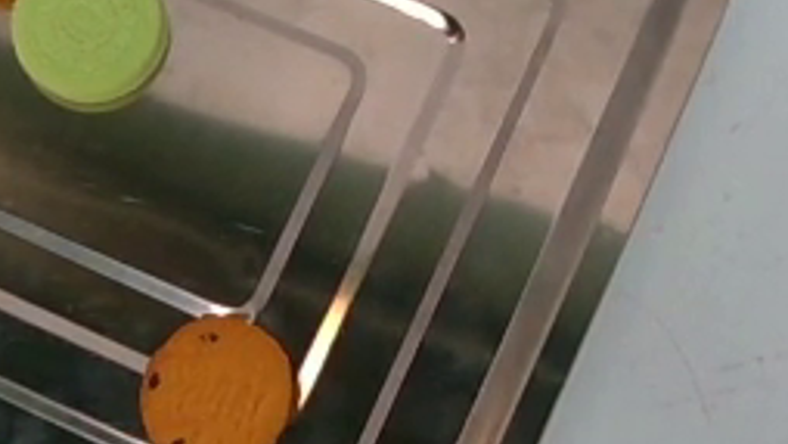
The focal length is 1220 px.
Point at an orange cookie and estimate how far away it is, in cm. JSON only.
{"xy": [221, 377], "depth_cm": 33.4}
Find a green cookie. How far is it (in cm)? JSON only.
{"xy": [91, 23], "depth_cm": 35.0}
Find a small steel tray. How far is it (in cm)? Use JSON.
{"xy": [448, 4], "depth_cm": 35.4}
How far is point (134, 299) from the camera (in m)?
0.345
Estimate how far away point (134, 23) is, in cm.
34.9
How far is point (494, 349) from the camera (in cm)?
33.9
